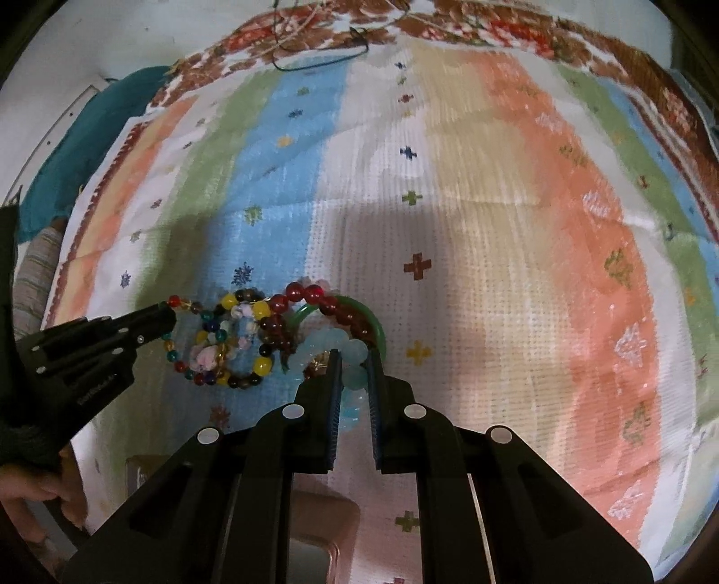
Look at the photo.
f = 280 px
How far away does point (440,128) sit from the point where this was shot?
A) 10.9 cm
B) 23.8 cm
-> B
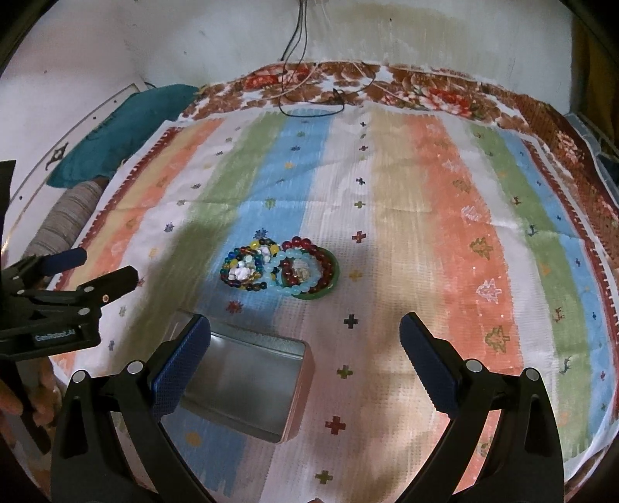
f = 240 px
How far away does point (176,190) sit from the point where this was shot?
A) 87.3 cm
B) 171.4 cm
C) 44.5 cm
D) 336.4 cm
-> C
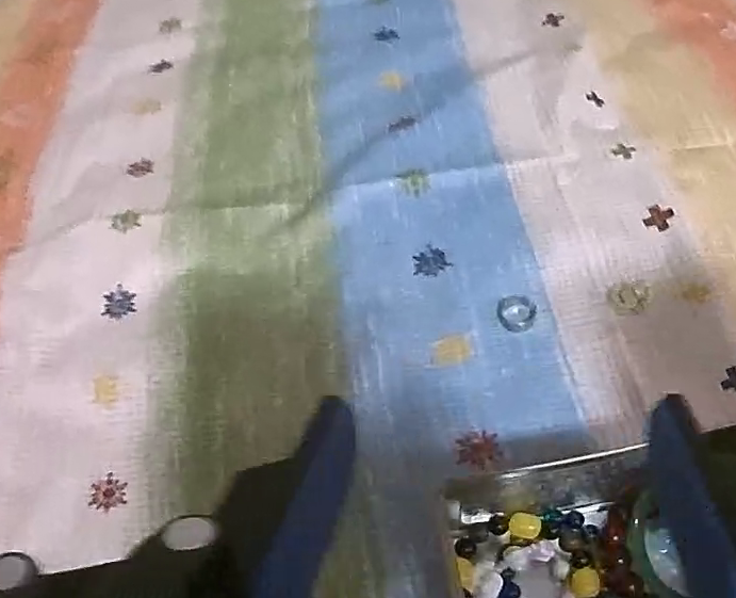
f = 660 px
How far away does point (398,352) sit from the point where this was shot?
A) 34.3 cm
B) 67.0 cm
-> A
